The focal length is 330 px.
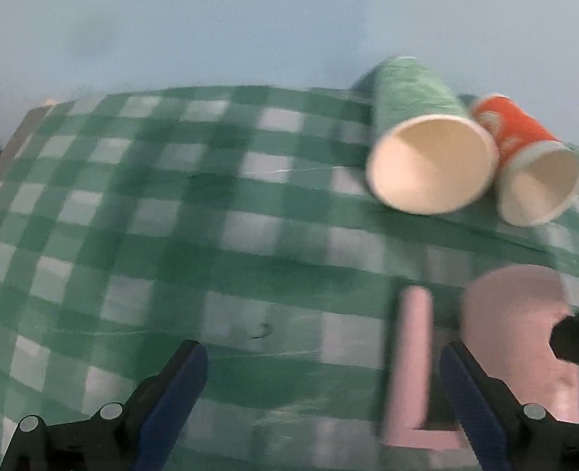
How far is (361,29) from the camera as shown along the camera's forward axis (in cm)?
23.2

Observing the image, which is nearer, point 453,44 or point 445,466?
point 445,466

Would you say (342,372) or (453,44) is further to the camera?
(453,44)

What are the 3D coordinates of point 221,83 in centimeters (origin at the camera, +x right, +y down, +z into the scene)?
(-6.6, -14.4, 28.3)

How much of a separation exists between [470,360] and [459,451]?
11.1 centimetres

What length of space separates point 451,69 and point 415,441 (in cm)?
30.5

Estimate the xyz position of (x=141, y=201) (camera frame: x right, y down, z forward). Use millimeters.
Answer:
(-104, -25, 212)

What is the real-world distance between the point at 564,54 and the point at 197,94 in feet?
1.200

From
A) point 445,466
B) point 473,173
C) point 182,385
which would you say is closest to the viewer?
point 182,385

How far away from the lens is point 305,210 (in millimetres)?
216

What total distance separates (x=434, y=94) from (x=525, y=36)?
6.22 inches

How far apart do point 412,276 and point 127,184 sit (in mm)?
210

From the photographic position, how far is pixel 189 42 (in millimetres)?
244

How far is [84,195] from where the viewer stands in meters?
0.212

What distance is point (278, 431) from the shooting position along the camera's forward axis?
14.7 centimetres

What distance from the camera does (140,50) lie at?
9.63 inches

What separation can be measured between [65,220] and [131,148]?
3.07 inches

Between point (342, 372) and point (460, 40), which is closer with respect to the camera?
point (342, 372)

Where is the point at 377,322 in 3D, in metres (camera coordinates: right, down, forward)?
(0.051, 0.050, 0.180)

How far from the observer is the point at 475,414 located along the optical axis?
70 mm

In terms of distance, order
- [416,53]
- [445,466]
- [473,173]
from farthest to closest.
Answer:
1. [416,53]
2. [473,173]
3. [445,466]

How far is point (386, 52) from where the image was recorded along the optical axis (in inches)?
9.80

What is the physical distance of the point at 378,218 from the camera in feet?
0.713
